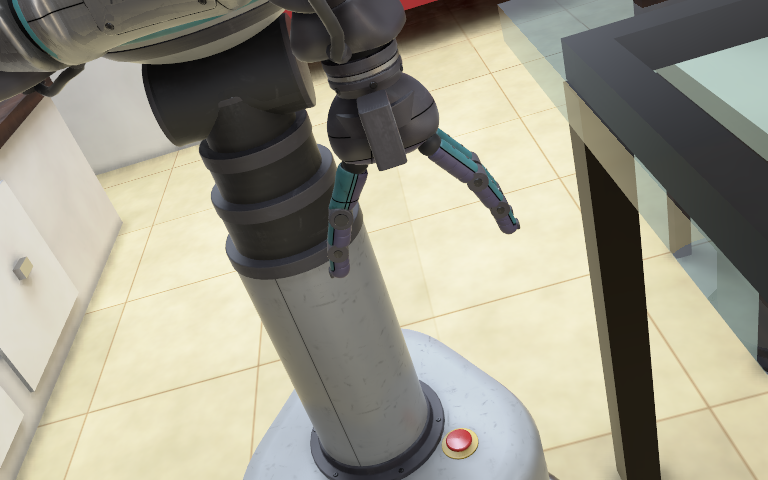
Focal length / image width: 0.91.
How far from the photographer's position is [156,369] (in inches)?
63.78

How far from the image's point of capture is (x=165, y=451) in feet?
4.583

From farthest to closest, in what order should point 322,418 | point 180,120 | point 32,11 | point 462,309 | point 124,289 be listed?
point 124,289, point 462,309, point 322,418, point 180,120, point 32,11

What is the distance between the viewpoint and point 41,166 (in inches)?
74.72

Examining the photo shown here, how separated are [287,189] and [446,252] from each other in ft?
3.386

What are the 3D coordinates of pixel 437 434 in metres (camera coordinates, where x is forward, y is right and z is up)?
(0.908, 0.069, -0.252)

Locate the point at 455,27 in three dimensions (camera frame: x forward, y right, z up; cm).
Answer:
(297.3, 30.3, 90.1)

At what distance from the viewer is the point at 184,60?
59.4 centimetres

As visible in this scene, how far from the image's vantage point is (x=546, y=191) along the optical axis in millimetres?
1780

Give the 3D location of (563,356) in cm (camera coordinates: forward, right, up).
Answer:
(131.6, 33.7, -21.9)

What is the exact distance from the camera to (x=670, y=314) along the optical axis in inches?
52.32

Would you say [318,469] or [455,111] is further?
[455,111]

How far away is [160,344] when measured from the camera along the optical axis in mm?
1696

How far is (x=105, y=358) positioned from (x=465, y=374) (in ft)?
3.534

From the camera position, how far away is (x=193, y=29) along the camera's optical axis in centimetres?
53.7

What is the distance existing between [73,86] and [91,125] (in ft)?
0.508

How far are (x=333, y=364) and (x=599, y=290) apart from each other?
33.4 centimetres

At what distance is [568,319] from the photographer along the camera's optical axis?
139.1 cm

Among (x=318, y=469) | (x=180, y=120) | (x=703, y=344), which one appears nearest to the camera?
(x=180, y=120)

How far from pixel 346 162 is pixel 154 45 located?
26.6 cm

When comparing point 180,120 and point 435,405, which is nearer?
point 180,120

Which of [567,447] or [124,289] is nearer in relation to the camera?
[567,447]

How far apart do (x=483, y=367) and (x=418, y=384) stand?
0.475 meters
